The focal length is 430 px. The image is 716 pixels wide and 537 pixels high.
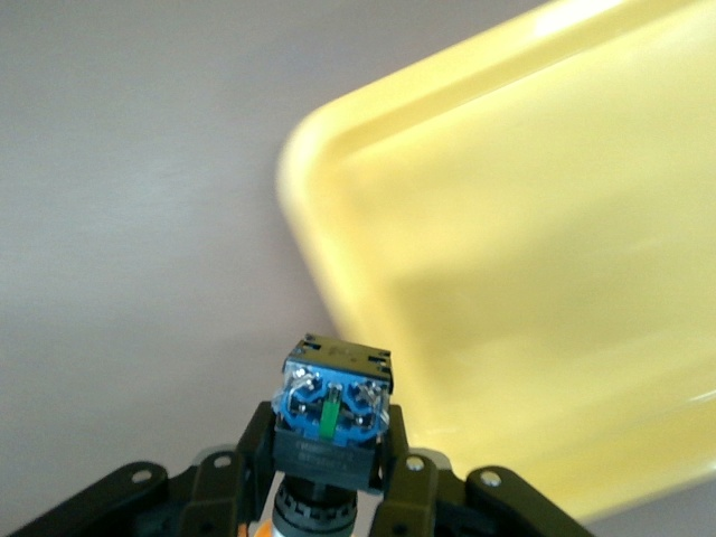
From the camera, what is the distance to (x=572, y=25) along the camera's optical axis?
199 mm

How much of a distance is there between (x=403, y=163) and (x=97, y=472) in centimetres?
26.8

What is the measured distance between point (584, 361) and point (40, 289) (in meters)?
0.32

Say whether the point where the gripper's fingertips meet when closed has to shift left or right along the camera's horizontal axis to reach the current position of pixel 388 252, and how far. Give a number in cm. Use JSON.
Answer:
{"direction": "right", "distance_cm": 2.6}

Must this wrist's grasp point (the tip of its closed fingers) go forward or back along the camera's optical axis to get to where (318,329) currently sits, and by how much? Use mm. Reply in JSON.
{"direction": "forward", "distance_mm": 88}

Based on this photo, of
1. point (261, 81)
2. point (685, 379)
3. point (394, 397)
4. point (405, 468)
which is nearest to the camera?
point (405, 468)

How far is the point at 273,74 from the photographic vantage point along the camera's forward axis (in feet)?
0.72

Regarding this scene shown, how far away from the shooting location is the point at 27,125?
22.3cm

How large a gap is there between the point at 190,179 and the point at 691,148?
0.883 feet

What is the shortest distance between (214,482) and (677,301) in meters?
0.27

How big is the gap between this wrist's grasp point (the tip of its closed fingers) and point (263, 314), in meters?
0.10

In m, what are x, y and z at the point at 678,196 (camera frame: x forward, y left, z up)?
(0.236, -0.175, 0.041)

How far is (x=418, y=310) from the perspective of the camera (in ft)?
0.82

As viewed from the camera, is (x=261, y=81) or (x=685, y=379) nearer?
(x=261, y=81)

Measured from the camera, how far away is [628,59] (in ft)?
0.72

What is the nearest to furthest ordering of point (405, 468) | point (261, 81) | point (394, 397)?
point (405, 468) → point (261, 81) → point (394, 397)

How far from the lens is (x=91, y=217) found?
0.770ft

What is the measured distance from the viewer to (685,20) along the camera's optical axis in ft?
0.71

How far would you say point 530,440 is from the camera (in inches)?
10.61

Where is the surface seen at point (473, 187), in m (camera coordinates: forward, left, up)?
(0.234, -0.061, 0.045)

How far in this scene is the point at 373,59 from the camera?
0.22 m

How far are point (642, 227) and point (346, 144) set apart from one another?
0.560ft

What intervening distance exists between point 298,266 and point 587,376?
0.18 meters

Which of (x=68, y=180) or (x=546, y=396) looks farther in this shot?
(x=546, y=396)

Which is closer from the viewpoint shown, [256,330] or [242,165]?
[242,165]

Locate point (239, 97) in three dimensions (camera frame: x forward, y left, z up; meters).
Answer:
(0.221, 0.062, 0.089)

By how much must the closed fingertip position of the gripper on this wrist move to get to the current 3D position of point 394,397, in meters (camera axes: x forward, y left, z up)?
(0.077, -0.029, -0.011)
